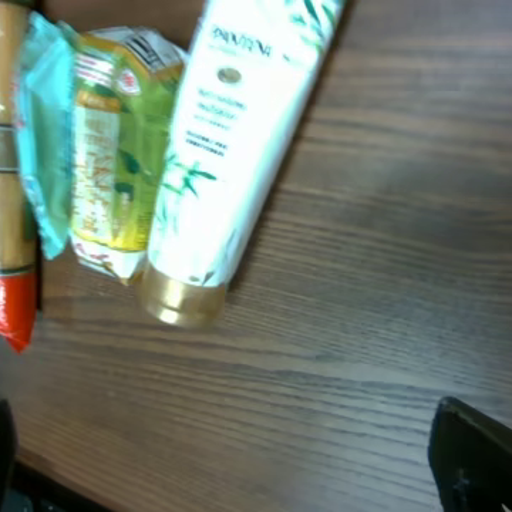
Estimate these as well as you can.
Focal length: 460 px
**Gripper yanks the green tea packet located at (46, 86) sideways, camera view: which way does it go, right or left?**
right

**Counting the green tea packet located at (46, 86) and the tube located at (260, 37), how many lie further right in the image than the tube: one or none?**
none

